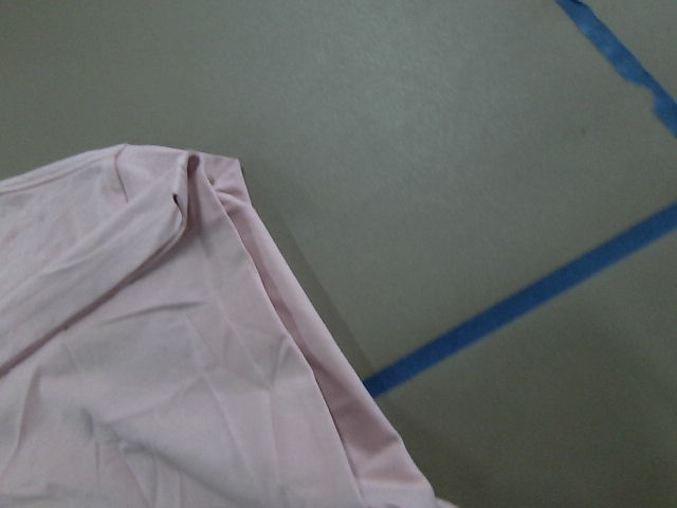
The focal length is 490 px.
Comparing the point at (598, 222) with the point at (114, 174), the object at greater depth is the point at (114, 174).
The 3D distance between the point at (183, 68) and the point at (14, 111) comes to 12.0 cm.
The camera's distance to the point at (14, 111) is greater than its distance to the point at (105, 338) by 5.2 cm.
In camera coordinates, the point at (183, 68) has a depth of 28.6 cm.
